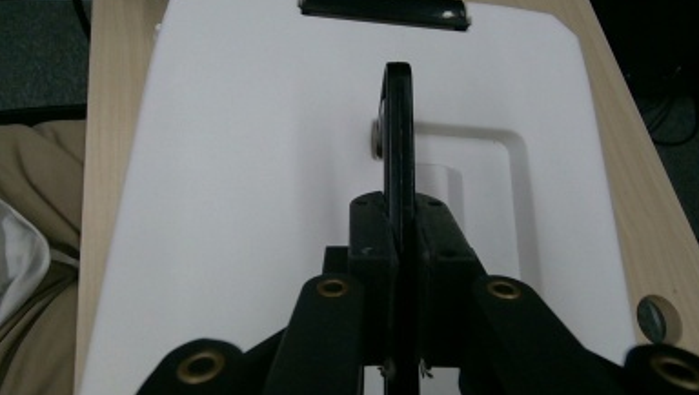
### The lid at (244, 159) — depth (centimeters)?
The lid at (244, 159) sits about 16.0 cm away.

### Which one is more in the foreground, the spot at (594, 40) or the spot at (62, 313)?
The spot at (62, 313) sits closer.

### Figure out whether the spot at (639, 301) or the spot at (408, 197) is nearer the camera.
It's the spot at (408, 197).

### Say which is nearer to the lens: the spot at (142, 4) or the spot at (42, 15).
The spot at (142, 4), by the look of it.

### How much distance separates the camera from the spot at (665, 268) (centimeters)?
Around 40.3 cm.

